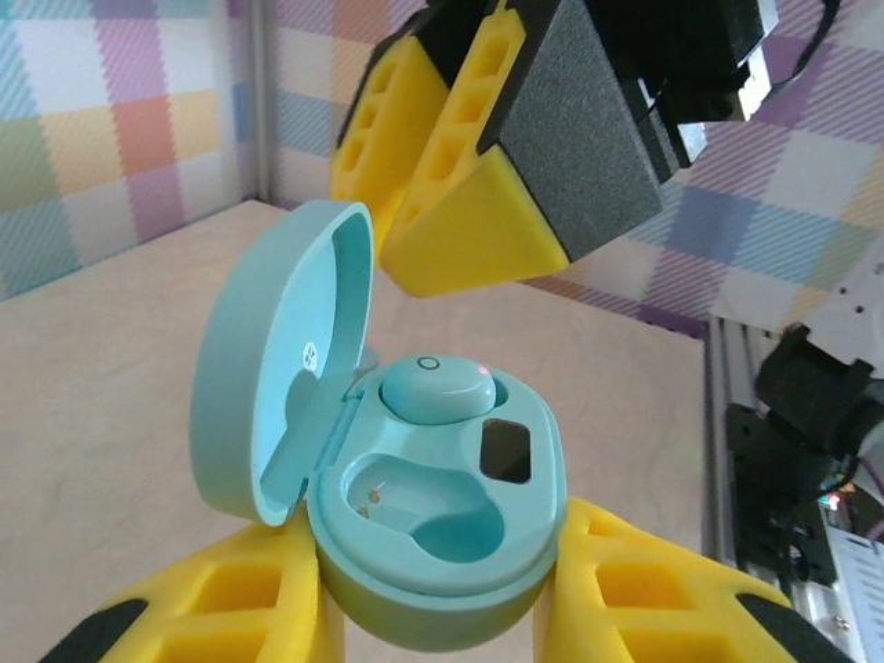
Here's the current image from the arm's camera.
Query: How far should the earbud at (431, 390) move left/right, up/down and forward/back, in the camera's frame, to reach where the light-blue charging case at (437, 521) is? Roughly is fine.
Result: Right by 0 cm; down by 2 cm; back by 1 cm.
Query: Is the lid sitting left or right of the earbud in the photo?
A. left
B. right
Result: A
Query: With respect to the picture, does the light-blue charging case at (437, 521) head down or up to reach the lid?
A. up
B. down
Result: A
